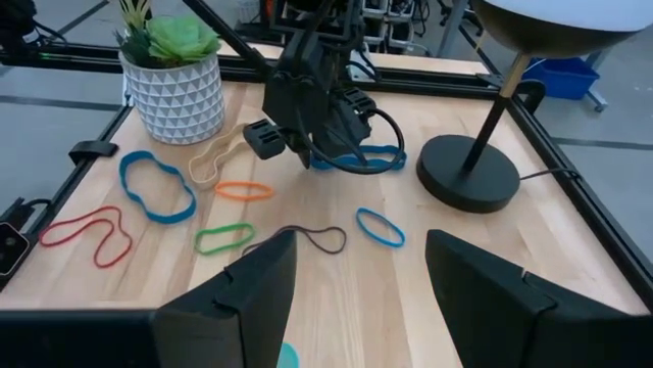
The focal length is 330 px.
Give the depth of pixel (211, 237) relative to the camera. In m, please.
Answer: 0.403 m
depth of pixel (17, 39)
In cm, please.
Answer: 60.2 cm
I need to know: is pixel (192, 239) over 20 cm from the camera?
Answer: yes
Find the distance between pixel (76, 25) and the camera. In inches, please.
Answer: 106.8 in
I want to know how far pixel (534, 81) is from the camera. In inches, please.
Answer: 26.8 in
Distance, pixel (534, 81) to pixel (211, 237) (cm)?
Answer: 69.3 cm
